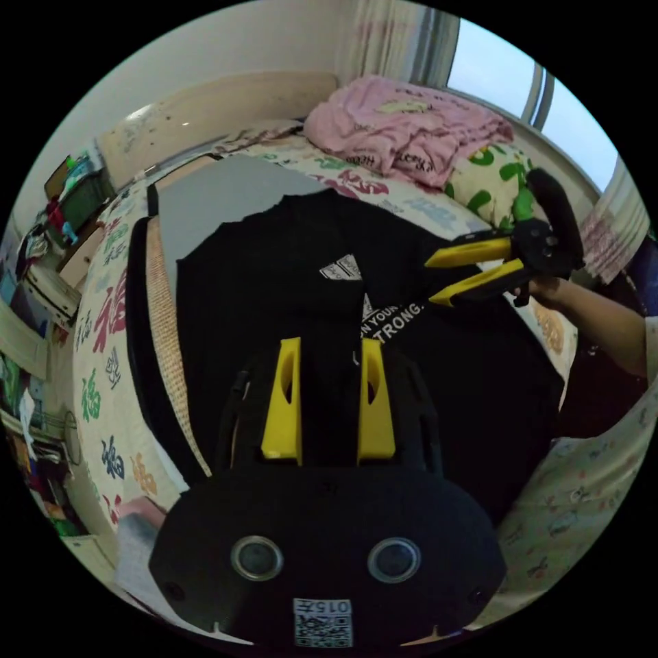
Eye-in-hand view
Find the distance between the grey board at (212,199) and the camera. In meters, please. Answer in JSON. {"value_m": 0.445}
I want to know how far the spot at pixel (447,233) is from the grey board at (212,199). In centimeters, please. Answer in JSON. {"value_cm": 70.3}
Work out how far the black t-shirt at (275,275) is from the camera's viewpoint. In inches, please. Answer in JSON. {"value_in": 12.0}
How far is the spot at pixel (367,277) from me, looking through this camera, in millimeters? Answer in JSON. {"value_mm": 310}
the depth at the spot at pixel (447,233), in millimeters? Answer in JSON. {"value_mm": 423}
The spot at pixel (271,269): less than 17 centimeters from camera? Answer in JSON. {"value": false}
